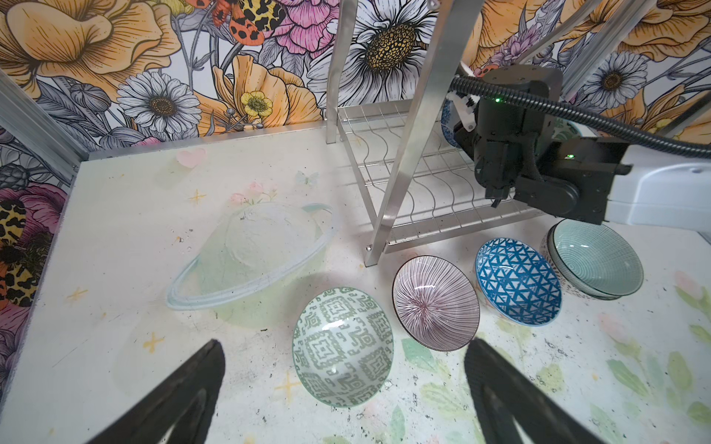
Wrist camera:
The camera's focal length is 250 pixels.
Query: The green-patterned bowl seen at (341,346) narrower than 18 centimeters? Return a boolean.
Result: True
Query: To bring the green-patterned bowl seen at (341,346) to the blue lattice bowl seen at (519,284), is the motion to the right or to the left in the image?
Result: Right
